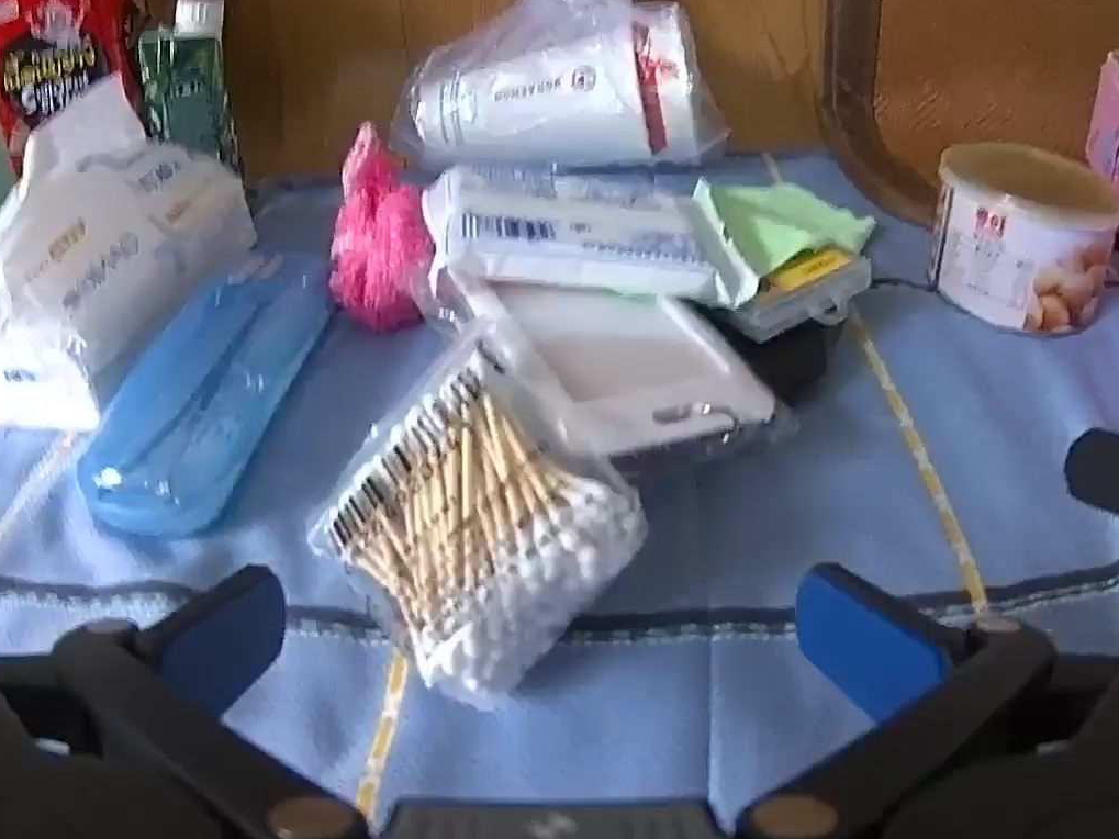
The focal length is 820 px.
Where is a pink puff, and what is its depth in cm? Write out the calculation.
Location: (373, 255)
Opposite edges: (370, 330), (394, 158)
Span in the image = √((394 − 370)² + (330 − 158)²) = 174 px
Real span ≈ 6.9 cm
Depth = focal length × real span ÷ span in the image = 820 × 6.9 ÷ 174 = 32.5 cm
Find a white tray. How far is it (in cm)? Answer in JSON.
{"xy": [631, 365], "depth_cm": 23.5}
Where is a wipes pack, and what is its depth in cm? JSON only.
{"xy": [577, 227], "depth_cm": 26.6}
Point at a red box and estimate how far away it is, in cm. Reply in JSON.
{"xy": [55, 35], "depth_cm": 35.1}
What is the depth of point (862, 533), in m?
0.22
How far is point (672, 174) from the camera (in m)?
0.43
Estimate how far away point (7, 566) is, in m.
0.22
